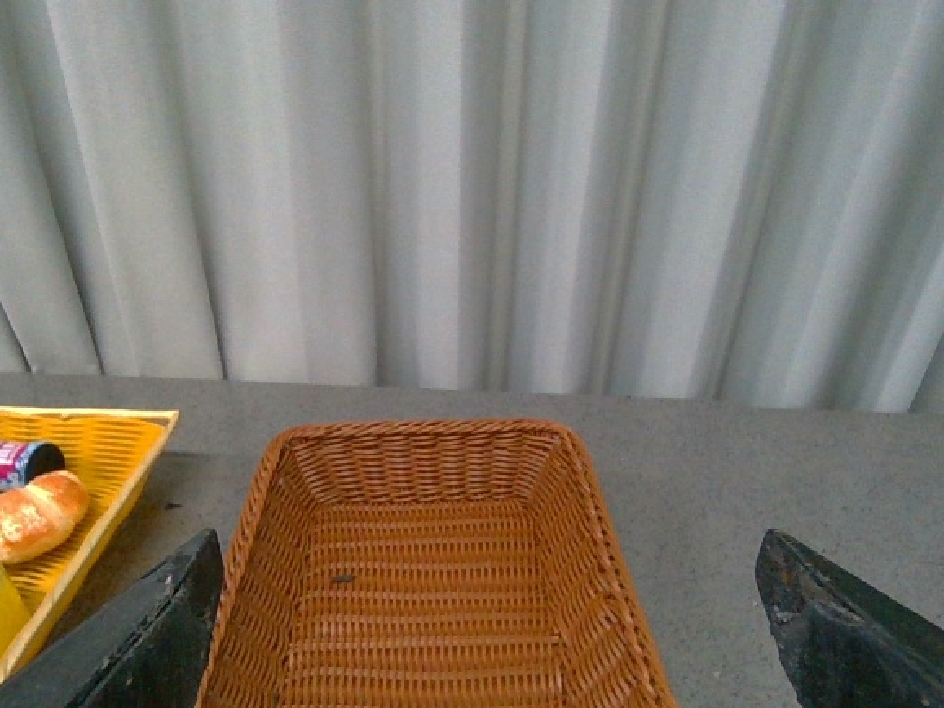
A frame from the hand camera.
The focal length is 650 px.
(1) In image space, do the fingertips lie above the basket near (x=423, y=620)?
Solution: Yes
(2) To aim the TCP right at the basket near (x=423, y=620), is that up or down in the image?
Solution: Down
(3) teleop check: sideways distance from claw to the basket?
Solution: Left: 0.9 cm
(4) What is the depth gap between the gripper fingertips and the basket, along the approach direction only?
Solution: 21.4 cm
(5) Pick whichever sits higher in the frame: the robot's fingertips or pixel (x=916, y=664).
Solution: The robot's fingertips
